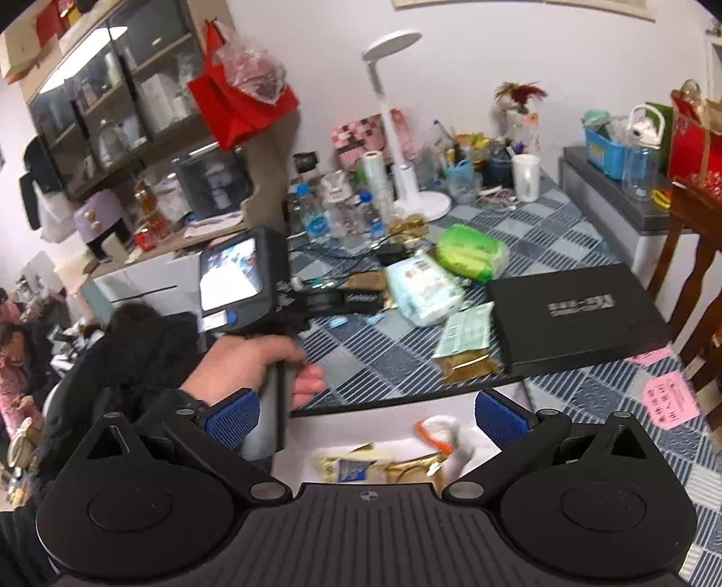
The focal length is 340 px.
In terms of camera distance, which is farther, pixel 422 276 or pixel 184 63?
pixel 184 63

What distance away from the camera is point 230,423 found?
0.102 meters

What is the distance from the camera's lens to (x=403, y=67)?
2.924 ft

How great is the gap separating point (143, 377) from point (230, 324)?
13.96 inches

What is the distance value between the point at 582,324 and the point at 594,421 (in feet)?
0.529

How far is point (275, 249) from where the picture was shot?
25.0 centimetres

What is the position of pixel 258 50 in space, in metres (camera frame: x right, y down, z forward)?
(-0.286, -0.672, 0.645)

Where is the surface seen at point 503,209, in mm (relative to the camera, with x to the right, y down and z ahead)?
(368, -277, 844)

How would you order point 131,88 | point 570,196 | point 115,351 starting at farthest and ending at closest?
1. point 570,196
2. point 131,88
3. point 115,351

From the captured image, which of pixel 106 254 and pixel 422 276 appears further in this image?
pixel 106 254

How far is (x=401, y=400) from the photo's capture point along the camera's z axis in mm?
387

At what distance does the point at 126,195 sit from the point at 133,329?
41.59 inches

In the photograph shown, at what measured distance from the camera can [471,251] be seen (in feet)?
2.055

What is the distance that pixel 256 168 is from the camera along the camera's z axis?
0.968 metres

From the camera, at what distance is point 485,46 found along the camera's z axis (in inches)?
31.48

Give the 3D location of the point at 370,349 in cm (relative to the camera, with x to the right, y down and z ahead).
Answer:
(0.2, 6.9, 60.1)

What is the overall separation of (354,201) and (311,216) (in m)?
0.148

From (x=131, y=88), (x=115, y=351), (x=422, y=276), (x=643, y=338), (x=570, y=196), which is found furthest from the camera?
(x=570, y=196)

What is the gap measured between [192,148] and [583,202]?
1411 millimetres

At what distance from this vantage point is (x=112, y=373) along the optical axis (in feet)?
1.422

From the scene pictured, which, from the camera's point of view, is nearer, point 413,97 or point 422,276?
point 422,276

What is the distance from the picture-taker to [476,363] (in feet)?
1.600

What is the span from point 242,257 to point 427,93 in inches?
40.12
